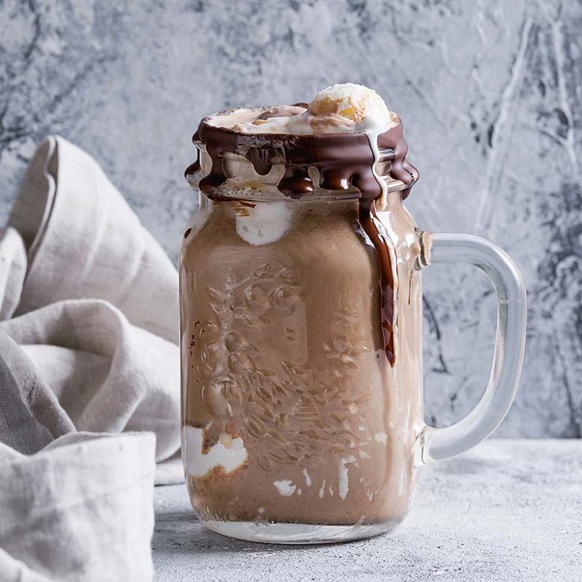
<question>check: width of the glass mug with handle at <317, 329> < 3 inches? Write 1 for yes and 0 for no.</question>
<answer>0</answer>
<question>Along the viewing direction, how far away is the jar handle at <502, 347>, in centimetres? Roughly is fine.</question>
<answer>The jar handle at <502, 347> sits about 56 centimetres away.</answer>
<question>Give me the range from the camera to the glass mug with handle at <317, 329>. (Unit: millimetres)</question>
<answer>That's 530 millimetres.</answer>
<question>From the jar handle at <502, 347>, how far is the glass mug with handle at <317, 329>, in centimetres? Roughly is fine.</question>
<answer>approx 7 centimetres</answer>
